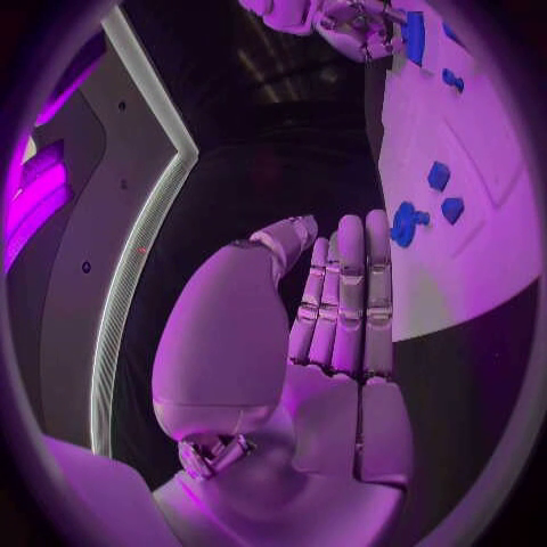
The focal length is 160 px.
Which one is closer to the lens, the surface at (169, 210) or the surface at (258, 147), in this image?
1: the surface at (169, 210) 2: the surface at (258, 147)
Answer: 2
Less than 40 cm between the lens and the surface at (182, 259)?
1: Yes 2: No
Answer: 2
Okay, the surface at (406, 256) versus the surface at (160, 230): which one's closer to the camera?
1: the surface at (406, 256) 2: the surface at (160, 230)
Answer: 1
